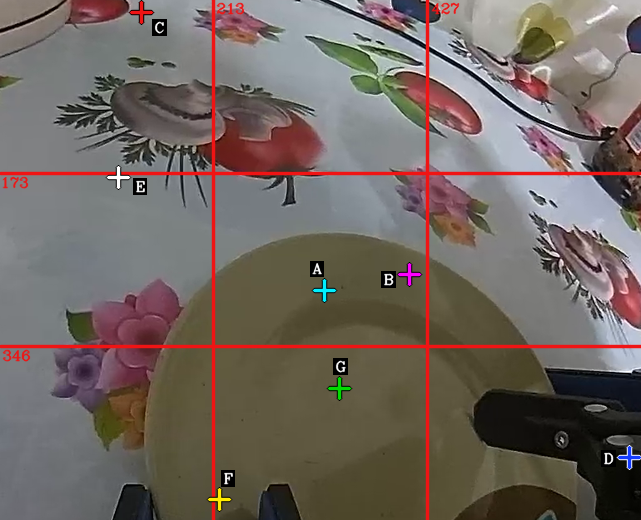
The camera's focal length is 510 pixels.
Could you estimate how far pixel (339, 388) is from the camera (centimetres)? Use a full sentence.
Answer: From where the picture was taken, pixel (339, 388) is about 15.5 cm away.
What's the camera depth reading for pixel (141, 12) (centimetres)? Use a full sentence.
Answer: Pixel (141, 12) sits 28.9 cm from the camera.
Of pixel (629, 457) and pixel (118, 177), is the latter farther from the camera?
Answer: yep
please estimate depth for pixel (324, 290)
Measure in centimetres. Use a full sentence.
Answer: From the viewpoint of this photo, pixel (324, 290) is 16.8 cm away.
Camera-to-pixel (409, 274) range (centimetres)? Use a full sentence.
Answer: The camera sees pixel (409, 274) at a depth of 18.5 cm.
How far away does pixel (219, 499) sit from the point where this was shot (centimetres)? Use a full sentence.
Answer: The distance from the camera to pixel (219, 499) is 11.2 cm.
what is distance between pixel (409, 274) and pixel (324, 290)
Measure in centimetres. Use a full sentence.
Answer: A straight line from pixel (409, 274) to pixel (324, 290) would be 3.6 cm long.
